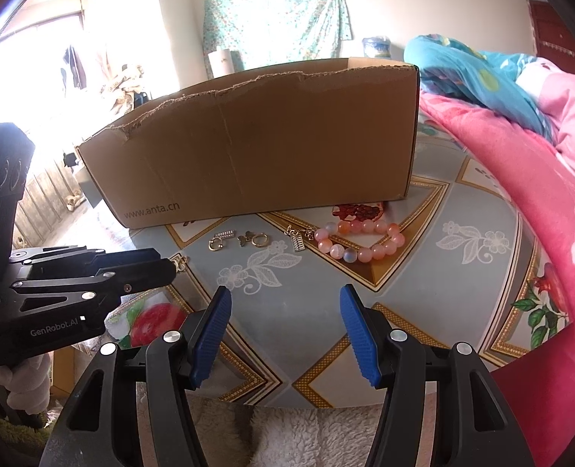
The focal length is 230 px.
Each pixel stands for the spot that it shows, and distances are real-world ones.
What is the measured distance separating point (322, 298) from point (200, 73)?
228.6cm

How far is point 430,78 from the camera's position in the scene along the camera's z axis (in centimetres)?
34.8

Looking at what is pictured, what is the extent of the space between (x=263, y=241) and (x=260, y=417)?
122mm

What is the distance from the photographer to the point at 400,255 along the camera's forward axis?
0.145m

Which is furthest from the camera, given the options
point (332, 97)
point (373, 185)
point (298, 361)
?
point (373, 185)

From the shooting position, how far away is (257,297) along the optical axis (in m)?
0.141

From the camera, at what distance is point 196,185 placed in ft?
0.590

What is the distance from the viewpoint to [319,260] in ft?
0.506

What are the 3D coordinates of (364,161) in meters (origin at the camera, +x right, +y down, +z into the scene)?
(0.057, -0.053, 0.161)

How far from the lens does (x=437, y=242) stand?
5.60 inches

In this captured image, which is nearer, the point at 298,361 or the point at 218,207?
the point at 298,361

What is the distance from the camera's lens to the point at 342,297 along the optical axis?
113mm

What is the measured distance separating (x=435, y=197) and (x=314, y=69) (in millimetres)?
251

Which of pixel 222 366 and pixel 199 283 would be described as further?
pixel 199 283

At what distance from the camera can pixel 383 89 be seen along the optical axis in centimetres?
12.1

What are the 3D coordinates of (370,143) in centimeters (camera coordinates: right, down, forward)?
(5.9, -6.4, 15.0)

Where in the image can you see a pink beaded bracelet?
(361, 240)

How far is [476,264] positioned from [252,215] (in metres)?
0.180
